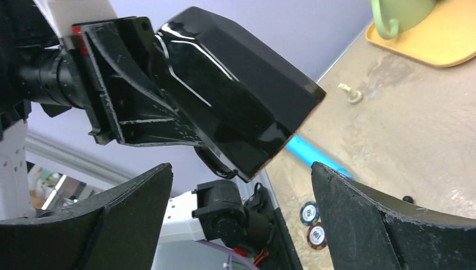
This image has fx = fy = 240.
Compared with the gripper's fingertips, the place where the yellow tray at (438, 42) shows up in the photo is higher.
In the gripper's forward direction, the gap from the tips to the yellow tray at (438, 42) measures 260 millimeters.
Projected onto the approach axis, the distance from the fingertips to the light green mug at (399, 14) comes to 332 millimeters.
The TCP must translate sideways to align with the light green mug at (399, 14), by 258 millimeters to the right.
